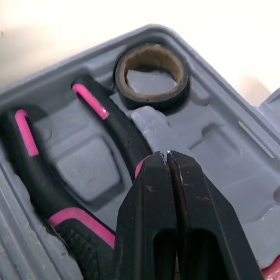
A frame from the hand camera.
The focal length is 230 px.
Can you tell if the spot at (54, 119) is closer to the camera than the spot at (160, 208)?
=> no
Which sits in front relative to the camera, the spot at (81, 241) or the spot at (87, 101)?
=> The spot at (81, 241) is the nearer one.
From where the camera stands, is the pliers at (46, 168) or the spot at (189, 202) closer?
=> That's the spot at (189, 202).
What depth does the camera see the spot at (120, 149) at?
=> That's 11.1 cm.
